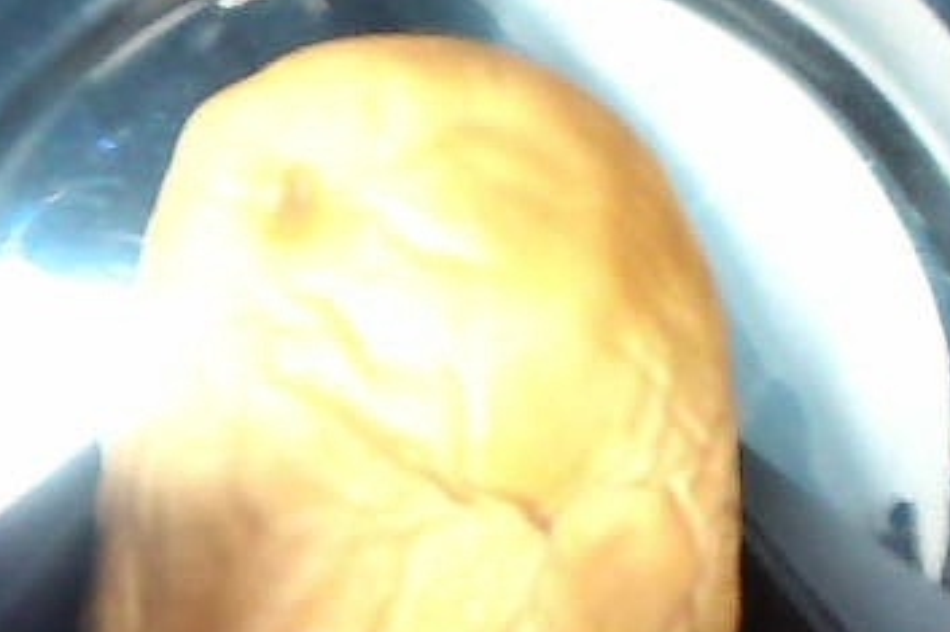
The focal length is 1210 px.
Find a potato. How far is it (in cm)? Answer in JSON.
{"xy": [421, 525], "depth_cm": 7.7}
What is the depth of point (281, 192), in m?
0.09
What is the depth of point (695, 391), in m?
0.09
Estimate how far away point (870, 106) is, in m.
0.13
